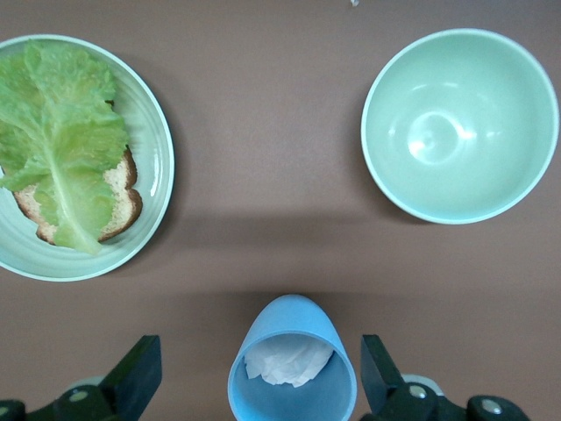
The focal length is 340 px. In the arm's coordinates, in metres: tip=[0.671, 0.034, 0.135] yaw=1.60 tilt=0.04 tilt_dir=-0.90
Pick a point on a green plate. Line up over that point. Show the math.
Green plate: at (28, 256)
Spot straight below the gripper: (277, 266)
Gap right in the picture: about -0.216 m
Gap up in the picture: about 0.015 m
Picture right, in the arm's axes = (cos(yaw), sin(yaw)) = (cos(1.60), sin(1.60)) = (-0.029, 1.000)
Picture up, in the arm's axes = (-sin(yaw), cos(yaw)) = (-1.000, -0.029)
Move = gap right * picture right + gap up * picture up = -0.216 * (-0.029, 1.000) + 0.015 * (-1.000, -0.029) = (-0.009, -0.216) m
Target = tip + move = (0.671, 0.034) + (-0.009, -0.216) = (0.662, -0.182) m
Distance to move = sqrt((-0.009)^2 + (-0.216)^2) = 0.216 m
Lined up before the move (within 0.02 m)? 0.216 >= 0.02, so no
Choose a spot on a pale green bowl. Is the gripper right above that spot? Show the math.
Pale green bowl: at (460, 127)
Spot straight below the gripper: (277, 266)
Gap right in the picture: about 0.153 m
Gap up in the picture: about 0.117 m
Picture right, in the arm's axes = (cos(yaw), sin(yaw)) = (cos(1.60), sin(1.60)) = (-0.029, 1.000)
Picture up, in the arm's axes = (-sin(yaw), cos(yaw)) = (-1.000, -0.029)
Move = gap right * picture right + gap up * picture up = 0.153 * (-0.029, 1.000) + 0.117 * (-1.000, -0.029) = (-0.121, 0.150) m
Target = tip + move = (0.671, 0.034) + (-0.121, 0.150) = (0.550, 0.184) m
Distance to move = sqrt((-0.121)^2 + 0.150^2) = 0.193 m
Lined up (within 0.02 m)? 0.193 >= 0.02, so no
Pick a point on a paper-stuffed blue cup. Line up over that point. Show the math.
Paper-stuffed blue cup: at (307, 383)
Spot straight below the gripper: (277, 266)
Gap right in the picture: about 0.024 m
Gap up in the picture: about -0.088 m
Picture right, in the arm's axes = (cos(yaw), sin(yaw)) = (cos(1.60), sin(1.60)) = (-0.029, 1.000)
Picture up, in the arm's axes = (-sin(yaw), cos(yaw)) = (-1.000, -0.029)
Move = gap right * picture right + gap up * picture up = 0.024 * (-0.029, 1.000) + (-0.088) * (-1.000, -0.029) = (0.087, 0.027) m
Target = tip + move = (0.671, 0.034) + (0.087, 0.027) = (0.758, 0.061) m
Distance to move = sqrt(0.087^2 + 0.027^2) = 0.091 m
Lined up before the move (within 0.02 m)? 0.091 >= 0.02, so no
